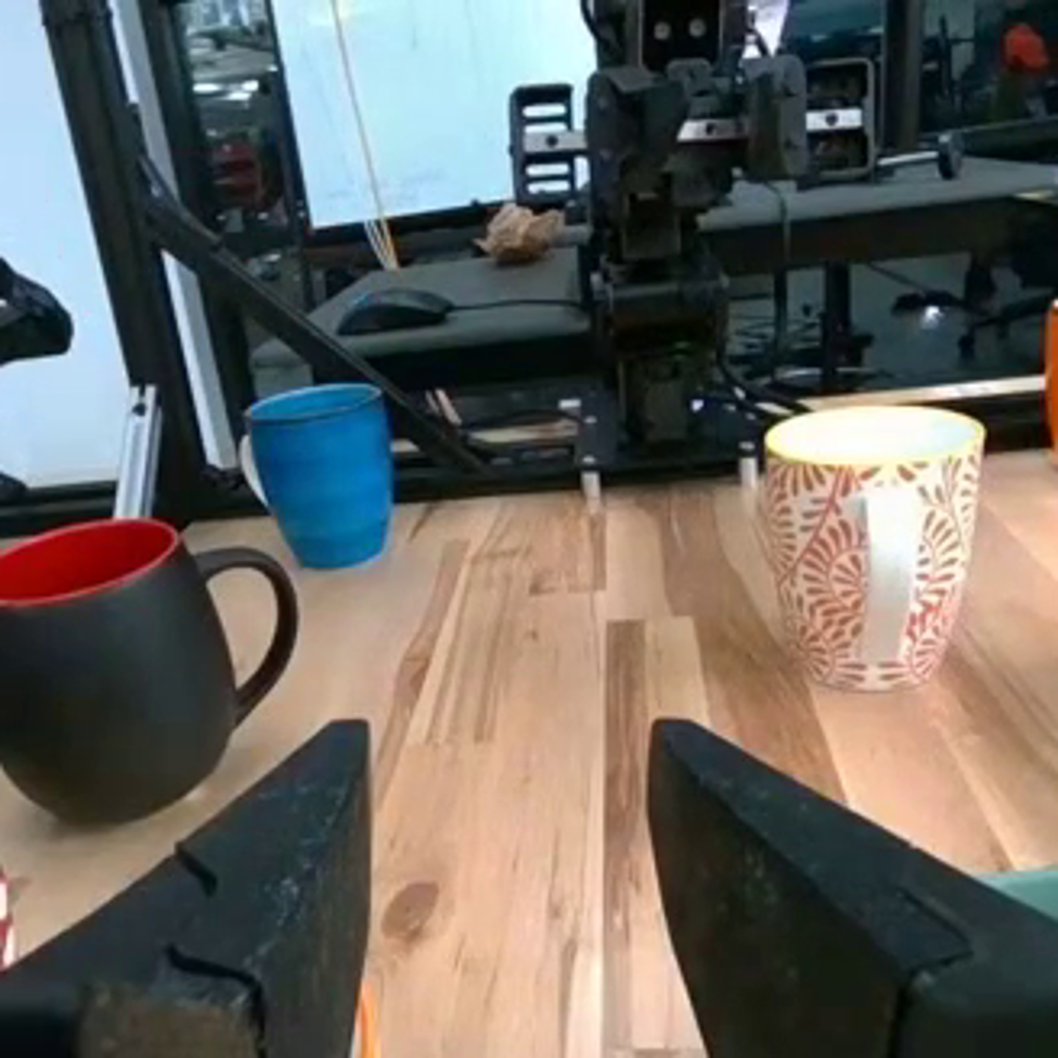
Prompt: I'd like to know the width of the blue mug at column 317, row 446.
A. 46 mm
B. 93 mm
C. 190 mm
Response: B.

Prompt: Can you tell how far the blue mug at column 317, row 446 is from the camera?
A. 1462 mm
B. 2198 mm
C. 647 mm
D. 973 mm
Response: C.

